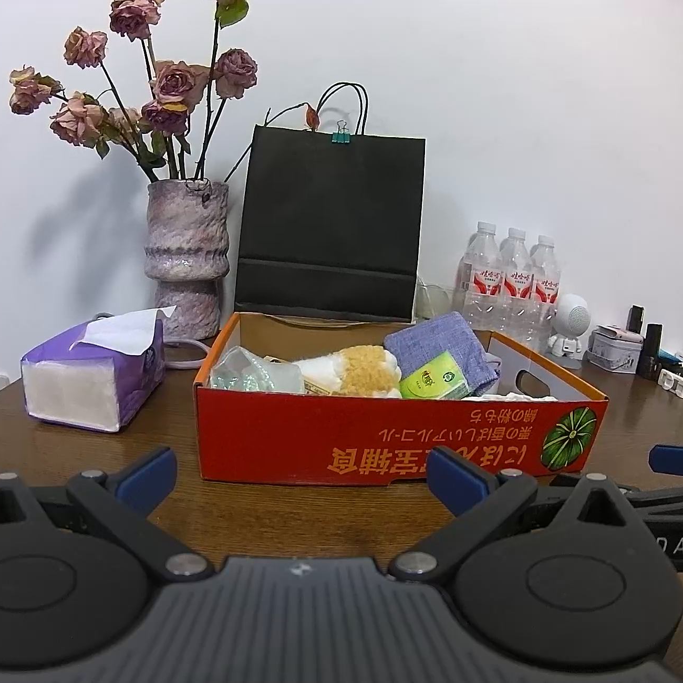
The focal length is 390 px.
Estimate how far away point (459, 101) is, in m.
0.55
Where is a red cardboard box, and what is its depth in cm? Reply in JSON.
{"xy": [253, 437], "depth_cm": 24.0}
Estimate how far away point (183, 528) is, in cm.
20.6
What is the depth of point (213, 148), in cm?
58.9
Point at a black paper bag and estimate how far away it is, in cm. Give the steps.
Pixel: (332, 217)
Opposite edges: (242, 218), (419, 232)
Apparent span = √((419 - 242)² + (232 - 218)²) = 178 px
True span ≈ 24.5 cm
Depth = focal length × true span / apparent span = 390 × 24.5 / 178 = 53.7 cm
